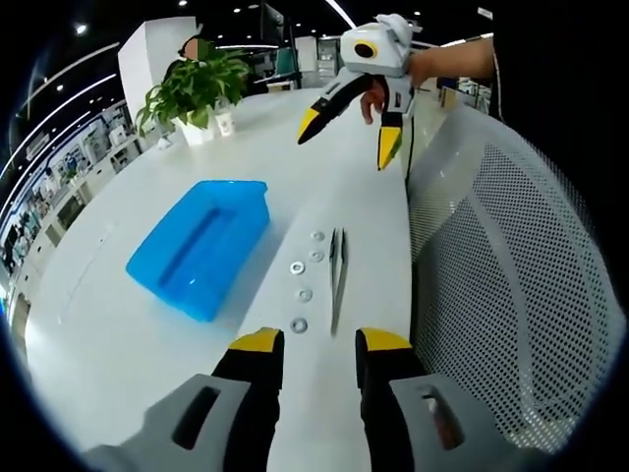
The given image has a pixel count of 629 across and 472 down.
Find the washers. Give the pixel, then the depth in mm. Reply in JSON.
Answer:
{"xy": [305, 295], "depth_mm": 189}

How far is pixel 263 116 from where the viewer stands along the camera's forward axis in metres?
0.70

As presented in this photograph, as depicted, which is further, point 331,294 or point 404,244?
point 404,244

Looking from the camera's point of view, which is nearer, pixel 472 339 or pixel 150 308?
pixel 472 339

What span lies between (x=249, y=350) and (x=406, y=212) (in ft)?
0.80

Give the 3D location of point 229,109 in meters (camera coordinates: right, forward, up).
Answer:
(-0.281, 0.525, 0.405)

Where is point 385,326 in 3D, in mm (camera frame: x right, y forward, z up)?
(58, 161, -77)

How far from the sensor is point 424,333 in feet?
0.55

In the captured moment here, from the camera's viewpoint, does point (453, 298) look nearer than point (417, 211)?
Yes

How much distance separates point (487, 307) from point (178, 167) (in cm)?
66.0

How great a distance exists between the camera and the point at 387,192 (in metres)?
0.29

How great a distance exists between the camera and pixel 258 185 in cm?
23.1

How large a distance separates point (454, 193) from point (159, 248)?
1.259 feet

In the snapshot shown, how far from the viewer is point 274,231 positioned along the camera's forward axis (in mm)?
250

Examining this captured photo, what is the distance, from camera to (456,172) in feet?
0.76

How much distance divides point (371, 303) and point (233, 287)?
0.14 m

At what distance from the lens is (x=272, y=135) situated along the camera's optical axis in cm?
50.9

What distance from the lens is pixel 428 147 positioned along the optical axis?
27.3 centimetres
